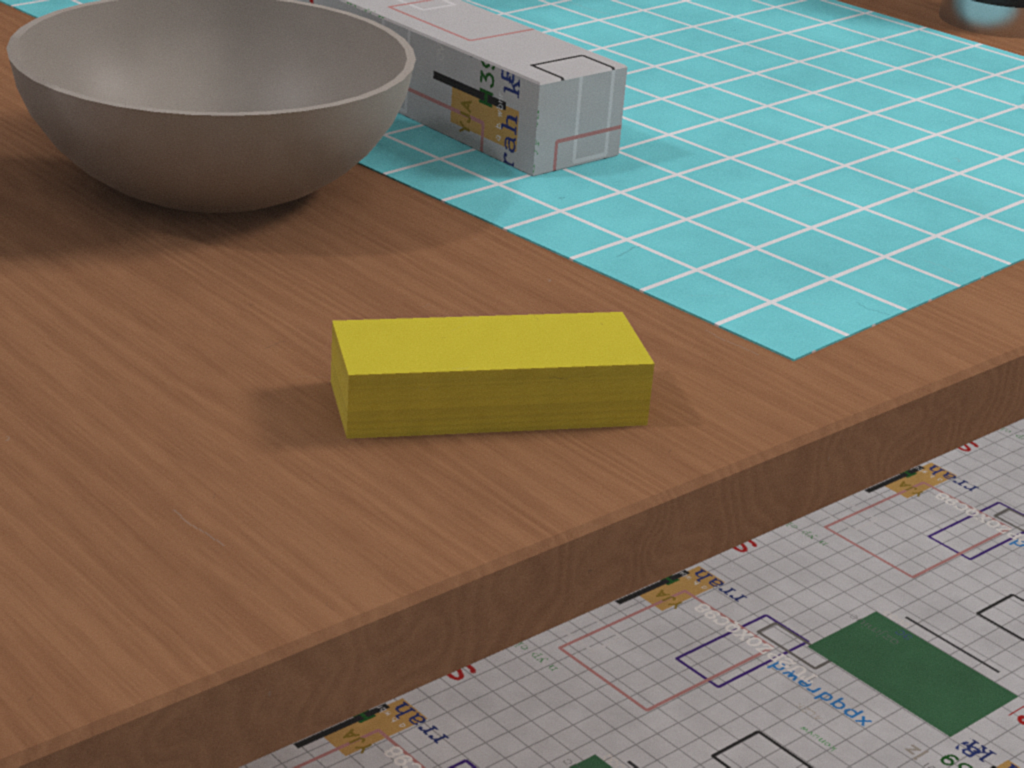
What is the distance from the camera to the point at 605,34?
0.862 meters

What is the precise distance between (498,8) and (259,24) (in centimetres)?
20.7

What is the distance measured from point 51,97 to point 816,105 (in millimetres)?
338

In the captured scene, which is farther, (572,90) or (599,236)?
(572,90)

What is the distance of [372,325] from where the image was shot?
52.5cm

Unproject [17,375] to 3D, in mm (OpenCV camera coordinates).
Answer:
(-140, -2, 525)

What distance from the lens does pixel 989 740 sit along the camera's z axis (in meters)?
1.451

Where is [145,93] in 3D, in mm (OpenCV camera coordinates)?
(-137, -109, 695)

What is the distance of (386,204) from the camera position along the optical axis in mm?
659

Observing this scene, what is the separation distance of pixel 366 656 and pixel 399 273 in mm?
197

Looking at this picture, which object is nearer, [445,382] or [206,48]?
[445,382]

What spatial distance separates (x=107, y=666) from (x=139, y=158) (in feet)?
0.771

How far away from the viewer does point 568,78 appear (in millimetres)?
682

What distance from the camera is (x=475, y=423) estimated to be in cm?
51.2

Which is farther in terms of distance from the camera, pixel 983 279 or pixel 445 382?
pixel 983 279

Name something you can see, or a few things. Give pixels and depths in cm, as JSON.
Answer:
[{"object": "box", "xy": [503, 84], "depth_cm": 68.9}]

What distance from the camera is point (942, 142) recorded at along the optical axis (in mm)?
758

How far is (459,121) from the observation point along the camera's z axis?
714mm
